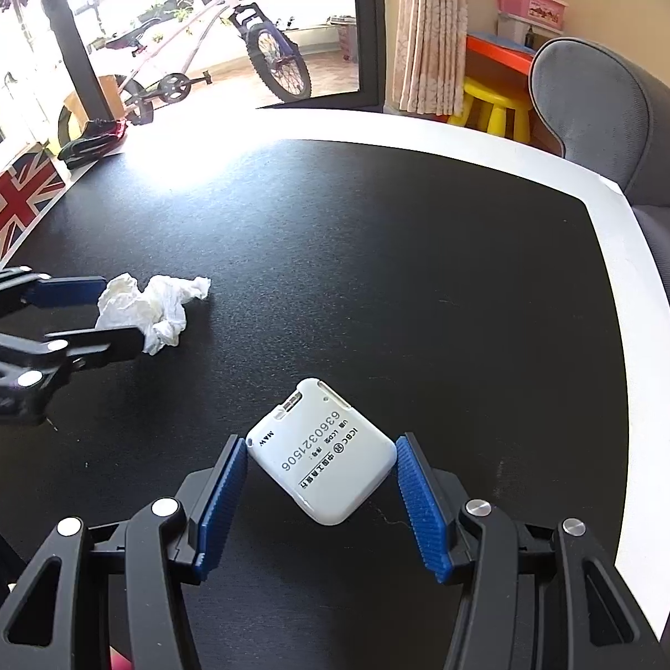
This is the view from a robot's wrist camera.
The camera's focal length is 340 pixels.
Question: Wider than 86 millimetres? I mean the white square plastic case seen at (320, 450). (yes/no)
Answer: no

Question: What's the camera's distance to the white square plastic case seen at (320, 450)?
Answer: It's 118 millimetres away.

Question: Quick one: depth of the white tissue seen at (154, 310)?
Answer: 182 millimetres or so.

